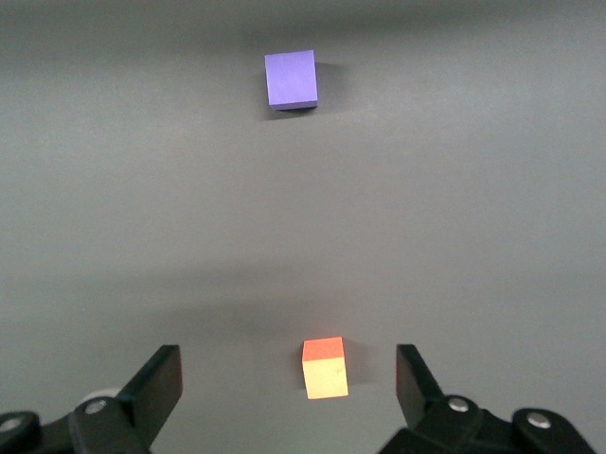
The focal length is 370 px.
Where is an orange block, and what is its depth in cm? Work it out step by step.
Location: (325, 374)
Edges: (303, 370), (345, 366)
Apparent size = √((345 - 303)² + (370 - 366)²) = 42 px
Actual size ≈ 6.2 cm
Distance = focal length · actual size / apparent size = 370 · 6.2 / 42 = 54.6 cm
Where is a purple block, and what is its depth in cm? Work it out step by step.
Location: (289, 71)
Edges: (289, 53), (294, 107)
Apparent size = √((294 - 289)² + (107 - 53)²) = 54 px
Actual size ≈ 6.4 cm
Distance = focal length · actual size / apparent size = 370 · 6.4 / 54 = 43.9 cm
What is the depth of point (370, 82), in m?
0.500
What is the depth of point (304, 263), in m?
0.554
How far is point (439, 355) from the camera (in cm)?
57.6
